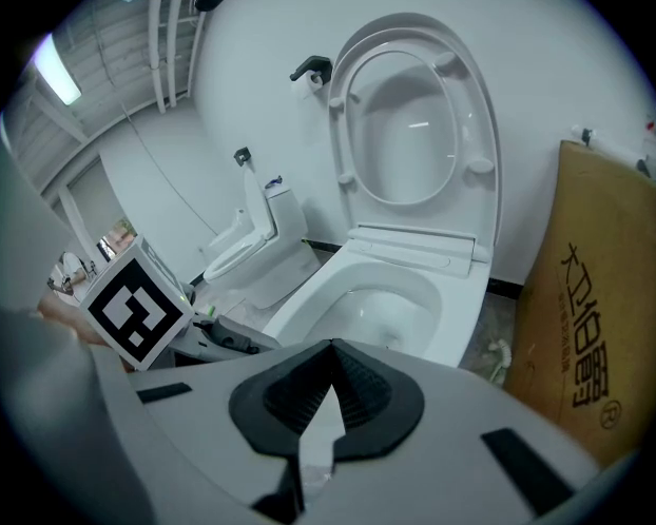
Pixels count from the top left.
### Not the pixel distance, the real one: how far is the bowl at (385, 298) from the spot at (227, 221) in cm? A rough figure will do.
246

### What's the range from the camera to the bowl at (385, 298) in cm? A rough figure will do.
44

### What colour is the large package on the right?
Yellowish brown

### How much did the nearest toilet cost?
I can't tell its price from the photo.

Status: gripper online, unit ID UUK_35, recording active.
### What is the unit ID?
UUK_35

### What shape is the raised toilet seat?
An oval ring

